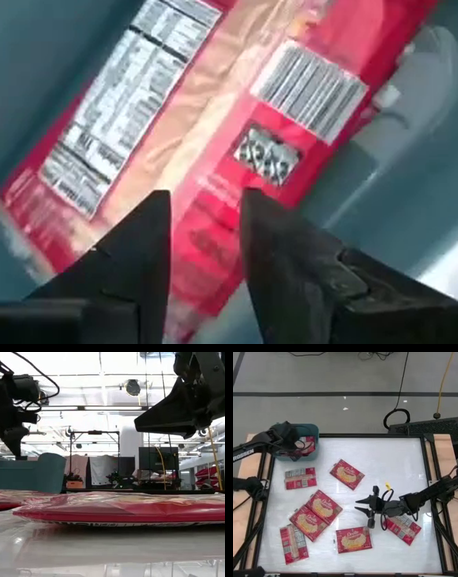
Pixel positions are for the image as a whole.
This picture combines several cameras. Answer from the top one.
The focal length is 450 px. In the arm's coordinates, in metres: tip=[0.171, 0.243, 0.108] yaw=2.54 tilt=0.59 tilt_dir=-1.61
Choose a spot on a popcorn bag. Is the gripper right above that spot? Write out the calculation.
Popcorn bag: pixel (231, 113)
Going straight down, the gripper lands at: (257, 211)
Error right in the picture ≈ -0.010 m
Error up in the picture ≈ 0.041 m
Picture right, in the arm's axes = (cos(yaw), sin(yaw)) = (cos(2.54), sin(2.54)) = (-0.824, 0.566)
Picture up, in the arm's axes = (-sin(yaw), cos(yaw)) = (-0.566, -0.824)
Move = error right × picture right + error up × picture up = -0.010 × (-0.824, 0.566) + 0.041 × (-0.566, -0.824) = (-0.015, -0.039) m
New position = tip + move = (0.171, 0.243) + (-0.015, -0.039) = (0.156, 0.204) m
Length of the move = √((-0.015)² + (-0.039)²) = 0.042 m
Lined up (within 0.02 m)? 0.042 ≥ 0.02, so no
